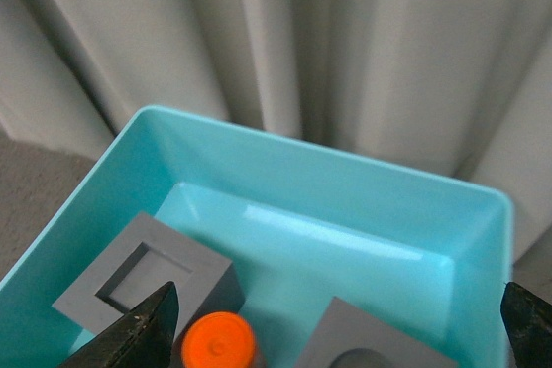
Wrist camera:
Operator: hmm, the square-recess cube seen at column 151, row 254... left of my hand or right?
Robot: Left.
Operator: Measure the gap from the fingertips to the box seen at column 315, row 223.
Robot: The gap is 27.9cm.
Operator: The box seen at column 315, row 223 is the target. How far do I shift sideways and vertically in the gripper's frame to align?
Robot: To center the box seen at column 315, row 223 on the tool axis, the gripper moves 0.6cm to the right and 13.7cm down.
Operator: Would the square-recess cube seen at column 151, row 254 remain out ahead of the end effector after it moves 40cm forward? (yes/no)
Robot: no
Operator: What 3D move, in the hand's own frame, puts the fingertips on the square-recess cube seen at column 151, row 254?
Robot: Move 11.7cm to the left, 10.6cm down and 15.5cm forward.
